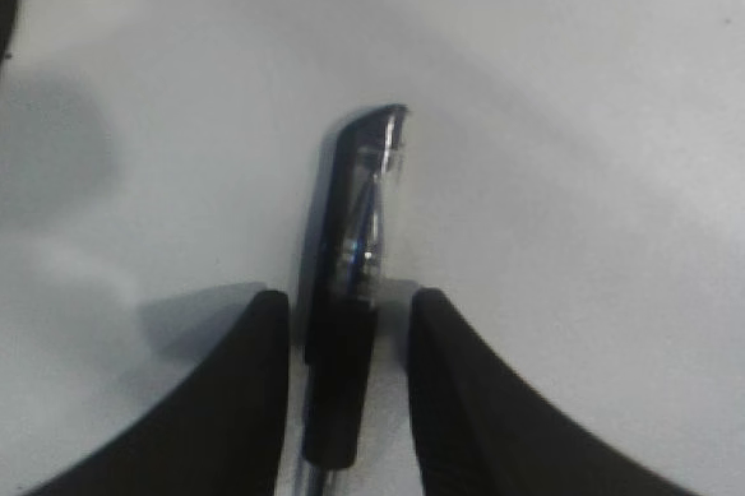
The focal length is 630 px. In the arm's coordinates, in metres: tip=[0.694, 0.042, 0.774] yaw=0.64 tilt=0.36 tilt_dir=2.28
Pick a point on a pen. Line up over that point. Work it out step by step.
Pen: pixel (356, 270)
Spot straight below the gripper: (349, 336)
Error right in the picture ≈ 0.001 m
Error up in the picture ≈ 0.013 m
Picture right, in the arm's axes = (cos(yaw), sin(yaw)) = (cos(0.64), sin(0.64)) = (0.802, 0.597)
Picture up, in the arm's axes = (-sin(yaw), cos(yaw)) = (-0.597, 0.802)
Move = error right × picture right + error up × picture up = 0.001 × (0.802, 0.597) + 0.013 × (-0.597, 0.802) = (-0.007, 0.011) m
Target = tip + move = (0.694, 0.042) + (-0.007, 0.011) = (0.687, 0.053) m
Distance to move = √((-0.007)² + 0.011²) = 0.013 m
Lined up already (within 0.02 m)? 0.013 < 0.02, so yes
